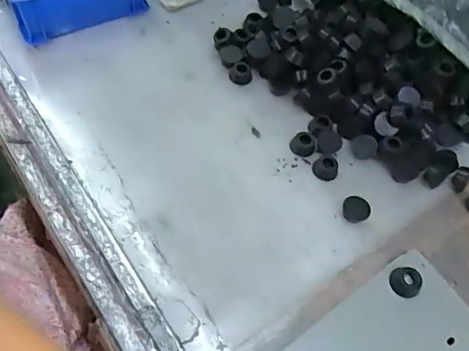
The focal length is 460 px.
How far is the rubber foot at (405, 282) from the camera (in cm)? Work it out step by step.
Edges: (388, 282), (422, 282)
Real span ≈ 2.8 cm
Apparent span = 422 - 388 = 34 px
Distance from the camera = focal length × real span / apparent span = 460 × 2.8 / 34 = 37.9 cm
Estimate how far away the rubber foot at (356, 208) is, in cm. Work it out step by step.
Edges: (342, 210), (371, 210)
Real span ≈ 2.7 cm
Apparent span = 371 - 342 = 29 px
Distance from the camera = focal length × real span / apparent span = 460 × 2.7 / 29 = 42.8 cm
